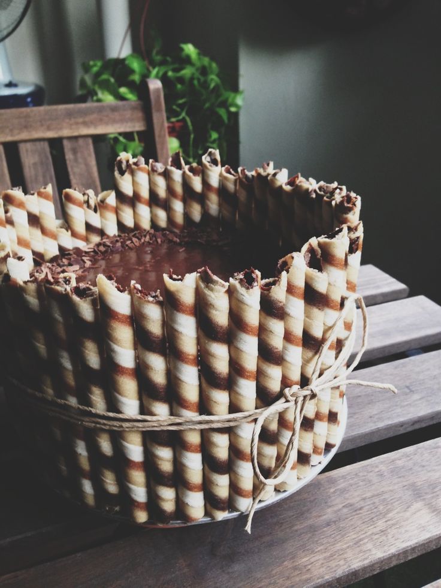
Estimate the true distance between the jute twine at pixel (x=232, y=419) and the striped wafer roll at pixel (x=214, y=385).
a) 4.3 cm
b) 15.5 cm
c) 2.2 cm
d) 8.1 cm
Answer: c)
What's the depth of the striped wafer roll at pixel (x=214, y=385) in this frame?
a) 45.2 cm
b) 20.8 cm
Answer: a)
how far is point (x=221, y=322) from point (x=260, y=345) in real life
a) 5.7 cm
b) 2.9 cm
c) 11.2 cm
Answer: b)
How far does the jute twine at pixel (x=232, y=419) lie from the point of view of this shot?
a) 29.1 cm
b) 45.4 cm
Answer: b)
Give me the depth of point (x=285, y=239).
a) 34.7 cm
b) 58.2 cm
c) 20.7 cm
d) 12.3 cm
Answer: b)
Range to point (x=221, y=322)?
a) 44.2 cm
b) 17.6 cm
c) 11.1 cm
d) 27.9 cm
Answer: a)
